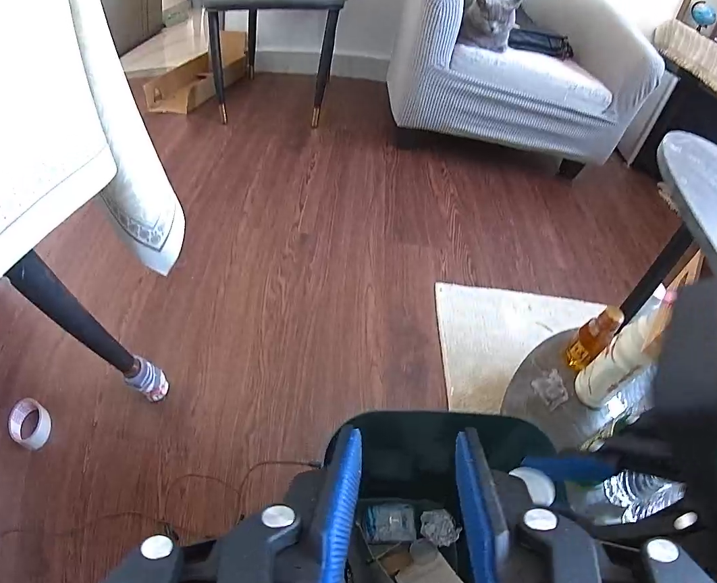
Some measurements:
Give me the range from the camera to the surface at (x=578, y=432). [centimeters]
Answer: Close to 50.6 centimeters.
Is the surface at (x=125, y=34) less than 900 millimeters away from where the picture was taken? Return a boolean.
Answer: false
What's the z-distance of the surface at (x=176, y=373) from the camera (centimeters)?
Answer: Roughly 65.7 centimeters from the viewpoint.
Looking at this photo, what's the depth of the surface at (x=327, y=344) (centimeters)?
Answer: That's 72.6 centimeters.
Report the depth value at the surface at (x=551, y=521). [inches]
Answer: About 2.6 inches.
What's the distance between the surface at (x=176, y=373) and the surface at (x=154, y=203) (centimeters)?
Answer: roughly 38.6 centimeters
